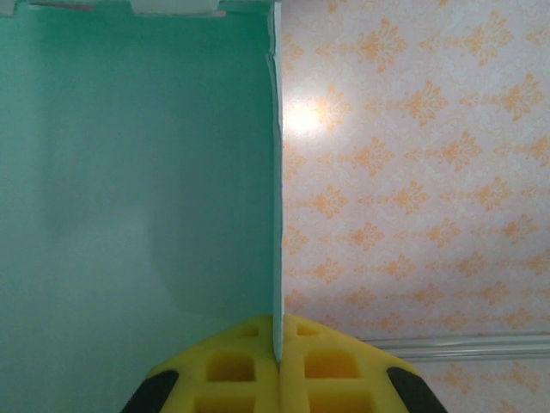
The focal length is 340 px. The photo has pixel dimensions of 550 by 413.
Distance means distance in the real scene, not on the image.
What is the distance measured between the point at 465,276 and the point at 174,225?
61.1cm

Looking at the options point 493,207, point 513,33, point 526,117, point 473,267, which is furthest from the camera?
point 473,267

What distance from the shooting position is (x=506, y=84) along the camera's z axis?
421mm

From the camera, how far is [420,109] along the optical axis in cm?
43.9

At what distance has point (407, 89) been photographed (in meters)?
0.427

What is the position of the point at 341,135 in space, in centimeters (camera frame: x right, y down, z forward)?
(8.6, -9.3, 46.0)

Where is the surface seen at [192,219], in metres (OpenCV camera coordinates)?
(-0.033, 0.006, 0.128)

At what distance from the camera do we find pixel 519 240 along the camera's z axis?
1.810 ft

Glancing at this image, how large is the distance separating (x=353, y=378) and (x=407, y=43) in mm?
423

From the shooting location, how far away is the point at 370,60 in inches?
16.07

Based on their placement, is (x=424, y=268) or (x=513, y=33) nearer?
(x=513, y=33)

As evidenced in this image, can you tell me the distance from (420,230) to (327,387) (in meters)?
0.532

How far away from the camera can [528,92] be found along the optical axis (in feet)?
1.396

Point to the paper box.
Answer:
[129,172]

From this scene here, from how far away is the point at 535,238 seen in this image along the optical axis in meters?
0.550

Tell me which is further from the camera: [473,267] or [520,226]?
[473,267]

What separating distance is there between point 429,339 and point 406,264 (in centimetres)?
21.0

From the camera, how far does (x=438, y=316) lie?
0.651 m
